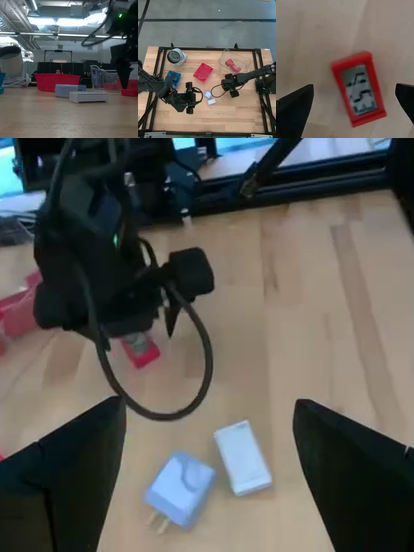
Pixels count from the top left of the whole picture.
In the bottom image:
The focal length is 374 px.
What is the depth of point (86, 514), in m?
0.076
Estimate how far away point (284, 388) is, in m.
0.390
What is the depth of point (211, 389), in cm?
41.0
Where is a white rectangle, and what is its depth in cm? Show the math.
Position in the image: (242, 457)
Endpoints: (231, 424), (254, 491)
Span in the image = √((254 − 231)² + (491 − 424)²) = 71 px
Physical span ≈ 6.5 cm
Distance from the camera = focal length × physical span / span in the image = 374 × 6.5 / 71 = 34.2 cm
